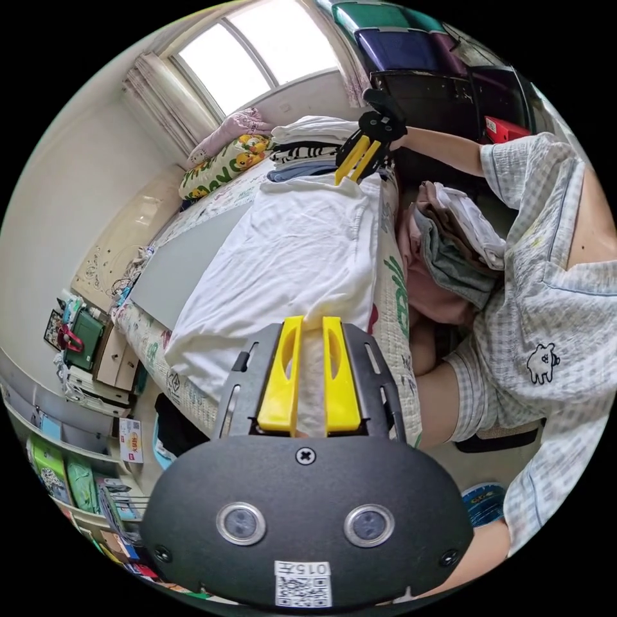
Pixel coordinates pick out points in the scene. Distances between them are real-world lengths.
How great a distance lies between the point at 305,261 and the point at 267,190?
549 mm

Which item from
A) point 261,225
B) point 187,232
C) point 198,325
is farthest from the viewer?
point 187,232

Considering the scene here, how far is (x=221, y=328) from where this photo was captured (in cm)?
36.1

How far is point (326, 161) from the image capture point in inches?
26.24

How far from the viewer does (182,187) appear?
188.6cm

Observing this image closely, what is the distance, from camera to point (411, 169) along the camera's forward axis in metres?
1.12

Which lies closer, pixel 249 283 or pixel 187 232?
pixel 249 283

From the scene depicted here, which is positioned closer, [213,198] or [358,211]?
[358,211]

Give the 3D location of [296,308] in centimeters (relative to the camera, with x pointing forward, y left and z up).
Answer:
(31.4, 2.3, 1.0)

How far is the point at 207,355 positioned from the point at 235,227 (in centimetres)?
50.6

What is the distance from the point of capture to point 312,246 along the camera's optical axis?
0.40 meters

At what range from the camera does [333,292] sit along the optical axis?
0.29 m

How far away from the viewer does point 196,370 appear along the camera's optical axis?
1.190ft

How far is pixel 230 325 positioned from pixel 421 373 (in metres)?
0.71

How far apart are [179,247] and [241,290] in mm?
1047

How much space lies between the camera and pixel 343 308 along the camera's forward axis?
0.959 ft

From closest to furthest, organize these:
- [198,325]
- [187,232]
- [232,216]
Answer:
1. [198,325]
2. [232,216]
3. [187,232]

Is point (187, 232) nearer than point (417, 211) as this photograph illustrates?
No

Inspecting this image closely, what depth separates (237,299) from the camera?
15.63 inches

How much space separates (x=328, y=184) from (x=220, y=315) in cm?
55.5

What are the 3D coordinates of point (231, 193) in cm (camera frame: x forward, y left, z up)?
(117.0, 63.3, 97.3)

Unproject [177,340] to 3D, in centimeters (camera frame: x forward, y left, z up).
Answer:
(40.5, 35.9, -7.0)

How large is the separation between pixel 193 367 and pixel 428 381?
0.75 m
